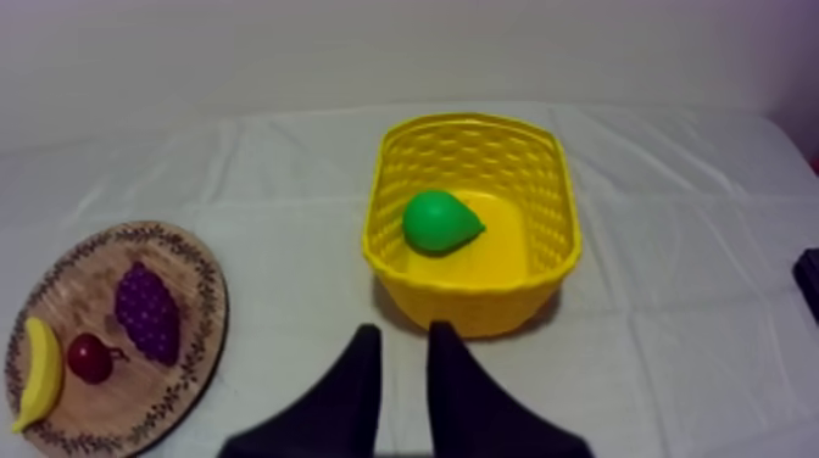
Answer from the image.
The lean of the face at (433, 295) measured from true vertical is 7 degrees.
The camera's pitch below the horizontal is 50 degrees.
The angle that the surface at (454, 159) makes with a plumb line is 5 degrees.
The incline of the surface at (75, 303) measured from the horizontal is 1 degree.
